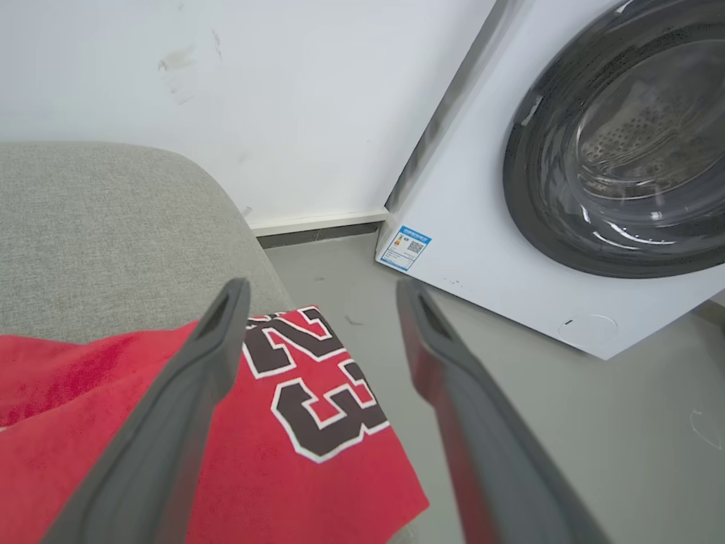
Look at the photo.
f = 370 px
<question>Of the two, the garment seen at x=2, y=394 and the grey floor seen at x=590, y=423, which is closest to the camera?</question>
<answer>Of the garment seen at x=2, y=394 and the grey floor seen at x=590, y=423, the shallower in depth is the garment.</answer>
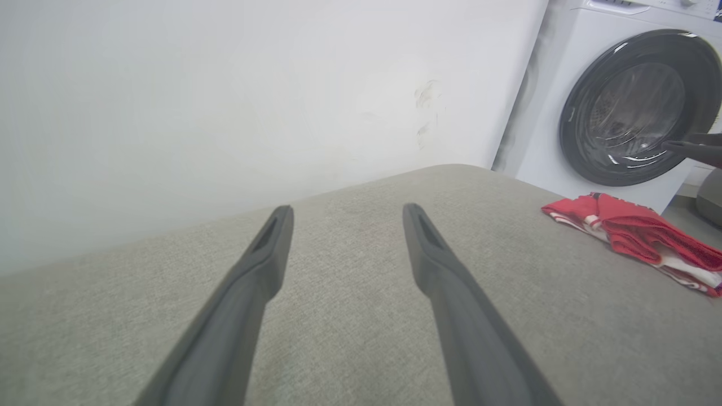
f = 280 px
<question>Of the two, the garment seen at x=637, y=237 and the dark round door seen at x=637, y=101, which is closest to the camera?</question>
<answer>Of the garment seen at x=637, y=237 and the dark round door seen at x=637, y=101, the shallower in depth is the garment.</answer>
